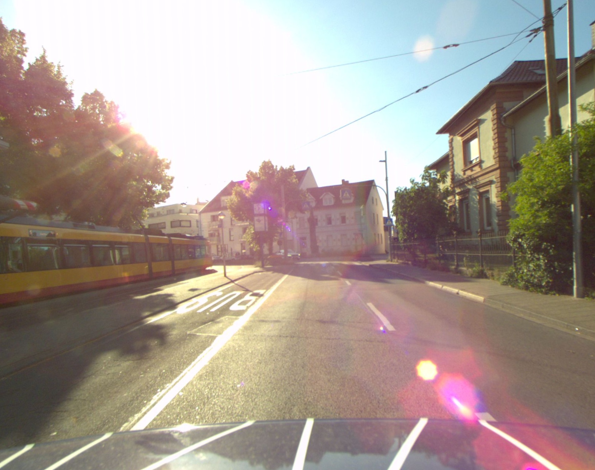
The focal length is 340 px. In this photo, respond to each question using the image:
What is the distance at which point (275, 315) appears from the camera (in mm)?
8339

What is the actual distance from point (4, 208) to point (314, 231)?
49257mm

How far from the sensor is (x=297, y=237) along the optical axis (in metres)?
61.1

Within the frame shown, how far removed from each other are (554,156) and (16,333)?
12945mm

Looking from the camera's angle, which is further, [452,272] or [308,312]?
[452,272]

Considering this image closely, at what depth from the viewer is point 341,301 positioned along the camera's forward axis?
10.1 meters

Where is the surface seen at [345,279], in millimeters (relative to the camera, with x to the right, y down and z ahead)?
(2425, 2211, 16398)

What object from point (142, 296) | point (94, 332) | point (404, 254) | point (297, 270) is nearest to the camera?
point (94, 332)

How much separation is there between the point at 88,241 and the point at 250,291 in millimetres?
8314

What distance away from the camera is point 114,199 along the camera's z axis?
24293 millimetres

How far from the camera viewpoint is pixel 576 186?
721cm

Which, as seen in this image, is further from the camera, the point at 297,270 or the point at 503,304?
the point at 297,270

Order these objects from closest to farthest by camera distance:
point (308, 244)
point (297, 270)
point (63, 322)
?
point (63, 322) → point (297, 270) → point (308, 244)

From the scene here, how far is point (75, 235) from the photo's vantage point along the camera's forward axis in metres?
15.1

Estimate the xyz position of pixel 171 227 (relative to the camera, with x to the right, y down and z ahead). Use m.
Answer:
(-27.66, -1.44, 75.83)

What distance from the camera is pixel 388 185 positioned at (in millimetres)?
29536

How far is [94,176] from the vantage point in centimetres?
2198

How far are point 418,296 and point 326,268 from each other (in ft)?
45.4

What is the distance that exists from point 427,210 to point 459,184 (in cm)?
244

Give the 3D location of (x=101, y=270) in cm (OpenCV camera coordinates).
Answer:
(-941, 173, 1654)

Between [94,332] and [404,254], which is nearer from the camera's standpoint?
[94,332]

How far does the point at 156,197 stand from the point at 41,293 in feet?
60.2

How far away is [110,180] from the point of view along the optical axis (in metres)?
23.5
